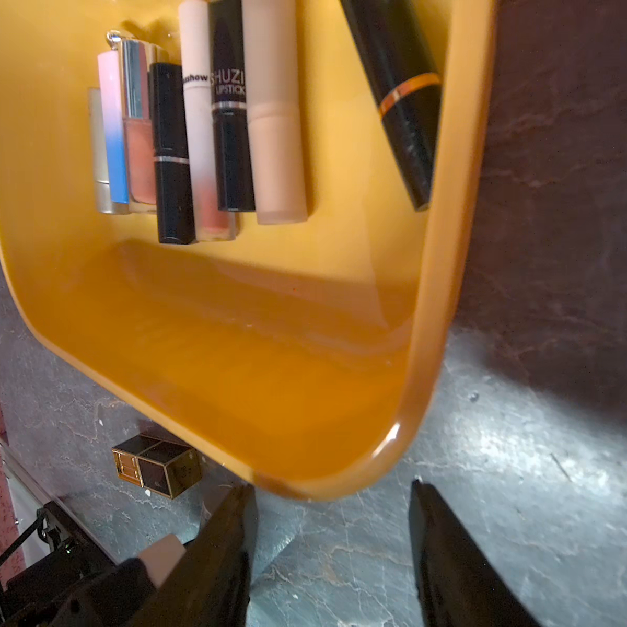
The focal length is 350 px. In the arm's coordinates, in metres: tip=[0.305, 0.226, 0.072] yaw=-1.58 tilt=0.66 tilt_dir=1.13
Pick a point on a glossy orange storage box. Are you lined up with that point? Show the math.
Glossy orange storage box: at (270, 340)
Where the gripper would land if lowered vertically: (330, 506)
Error right in the picture ~ -0.072 m
Error up in the picture ~ 0.017 m
Picture right, in the arm's axes = (cos(yaw), sin(yaw)) = (cos(-1.58), sin(-1.58)) = (-0.009, -1.000)
Picture up, in the arm's axes = (-sin(yaw), cos(yaw)) = (1.000, -0.009)
Move = error right * picture right + error up * picture up = -0.072 * (-0.009, -1.000) + 0.017 * (1.000, -0.009) = (0.018, 0.072) m
Target = tip + move = (0.305, 0.226) + (0.018, 0.072) = (0.323, 0.298) m
Length of the move = sqrt(0.018**2 + 0.072**2) = 0.074 m
Lined up (within 0.02 m)? 0.074 >= 0.02, so no
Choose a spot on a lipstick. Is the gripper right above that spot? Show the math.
Lipstick: at (393, 48)
Where the gripper would land if lowered vertically: (330, 506)
Error right in the picture ~ -0.005 m (measured in the arm's xy plane; from this camera angle, the point appears right of the landing spot)
Error up in the picture ~ 0.117 m
Picture right, in the arm's axes = (cos(yaw), sin(yaw)) = (cos(-1.58), sin(-1.58)) = (-0.009, -1.000)
Picture up, in the arm's axes = (-sin(yaw), cos(yaw)) = (1.000, -0.009)
Move = error right * picture right + error up * picture up = -0.005 * (-0.009, -1.000) + 0.117 * (1.000, -0.009) = (0.117, 0.004) m
Target = tip + move = (0.305, 0.226) + (0.117, 0.004) = (0.422, 0.230) m
Length of the move = sqrt(0.117**2 + 0.004**2) = 0.117 m
Lined up (within 0.02 m)? 0.117 >= 0.02, so no
